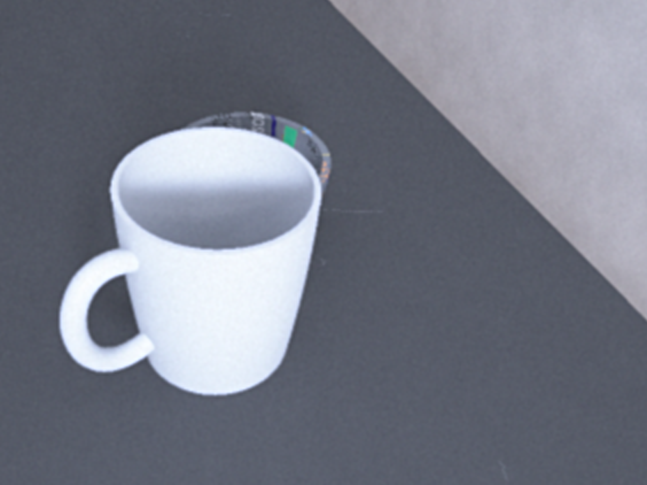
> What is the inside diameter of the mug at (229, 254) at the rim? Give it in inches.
3.2
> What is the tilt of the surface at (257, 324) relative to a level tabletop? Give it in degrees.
86
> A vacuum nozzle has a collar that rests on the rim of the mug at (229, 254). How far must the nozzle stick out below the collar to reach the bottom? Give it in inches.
3.6
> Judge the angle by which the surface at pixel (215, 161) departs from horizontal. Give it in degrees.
88
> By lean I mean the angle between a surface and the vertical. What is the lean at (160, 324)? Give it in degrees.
5
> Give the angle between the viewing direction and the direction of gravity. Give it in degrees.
49
